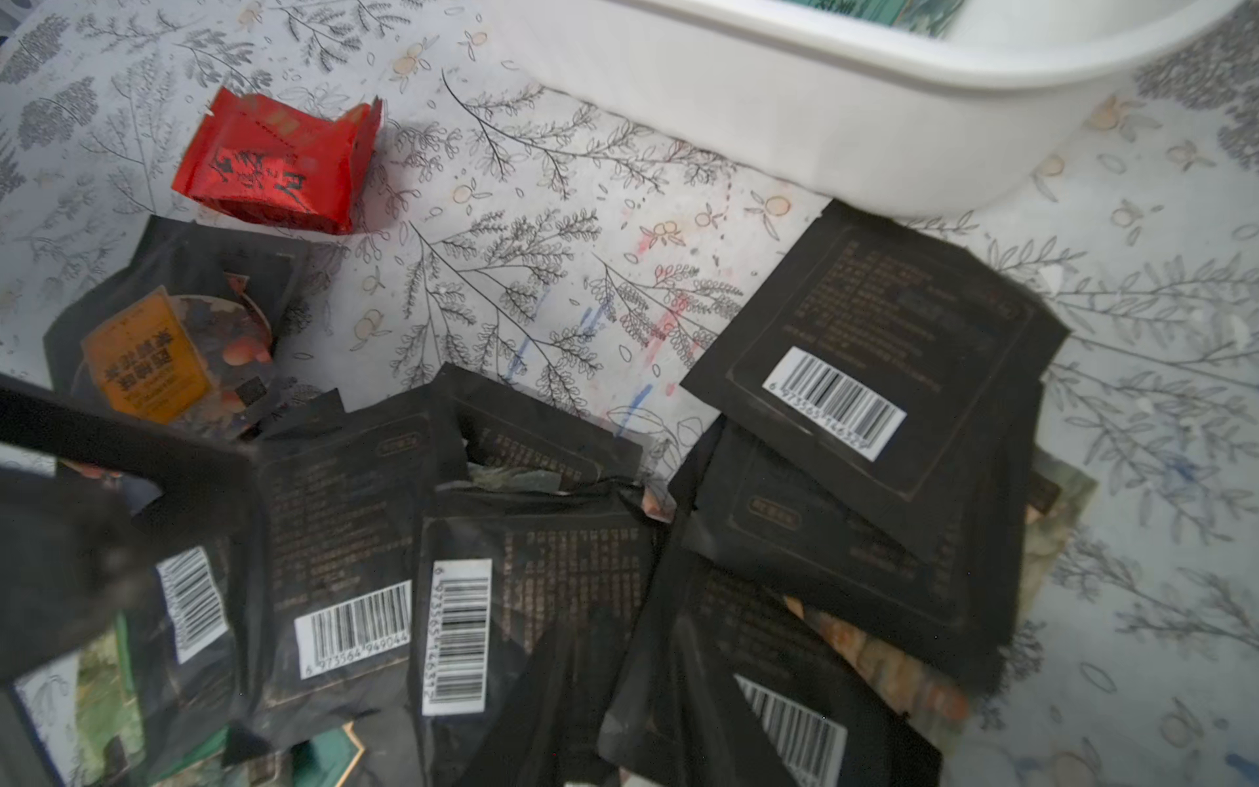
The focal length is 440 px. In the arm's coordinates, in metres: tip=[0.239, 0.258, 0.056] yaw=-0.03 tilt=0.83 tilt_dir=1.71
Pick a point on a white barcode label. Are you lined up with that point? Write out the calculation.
White barcode label: at (456, 651)
Going straight down, the gripper lands at: (647, 627)
Offset right in the picture ≈ -0.056 m
Offset up in the picture ≈ -0.007 m
Picture right, in the arm's axes = (cos(yaw), sin(yaw)) = (cos(-0.03), sin(-0.03)) = (1.000, -0.030)
Picture up, in the arm's axes = (-sin(yaw), cos(yaw)) = (0.030, 1.000)
Move = offset right × picture right + offset up × picture up = -0.056 × (1.000, -0.030) + (-0.007) × (0.030, 1.000) = (-0.056, -0.005) m
Goal = tip + move = (0.239, 0.258) + (-0.056, -0.005) = (0.183, 0.253) m
Length of the move = √((-0.056)² + (-0.005)²) = 0.056 m
Lined up (within 0.02 m)? 0.056 ≥ 0.02, so no
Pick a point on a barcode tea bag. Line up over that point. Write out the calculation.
Barcode tea bag: at (880, 359)
Going straight down, the gripper lands at: (647, 627)
Offset right in the picture ≈ 0.071 m
Offset up in the picture ≈ 0.068 m
Picture right, in the arm's axes = (cos(yaw), sin(yaw)) = (cos(-0.03), sin(-0.03)) = (1.000, -0.030)
Picture up, in the arm's axes = (-sin(yaw), cos(yaw)) = (0.030, 1.000)
Move = offset right × picture right + offset up × picture up = 0.071 × (1.000, -0.030) + 0.068 × (0.030, 1.000) = (0.073, 0.066) m
Goal = tip + move = (0.239, 0.258) + (0.073, 0.066) = (0.312, 0.324) m
Length of the move = √(0.073² + 0.066²) = 0.098 m
Already lined up (within 0.02 m)? 0.098 ≥ 0.02, so no
